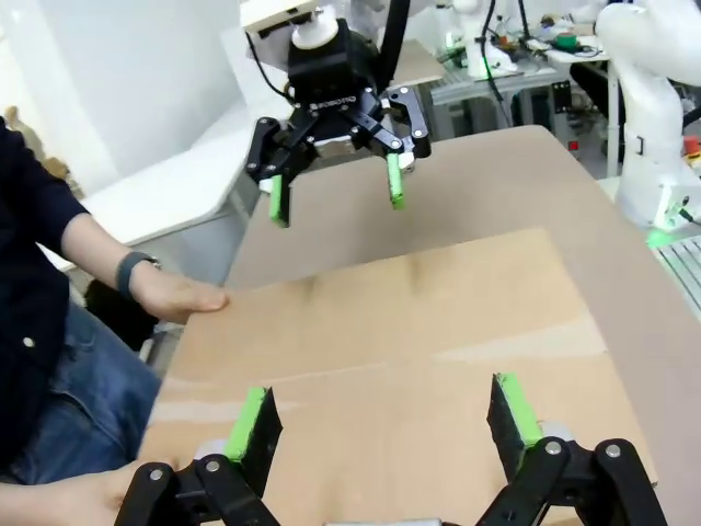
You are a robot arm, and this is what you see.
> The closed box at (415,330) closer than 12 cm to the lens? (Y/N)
N
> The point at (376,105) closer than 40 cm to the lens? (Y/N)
Y
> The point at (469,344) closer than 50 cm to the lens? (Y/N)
Y
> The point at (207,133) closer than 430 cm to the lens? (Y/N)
Y
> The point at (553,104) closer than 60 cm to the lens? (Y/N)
N
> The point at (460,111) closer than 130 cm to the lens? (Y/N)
N
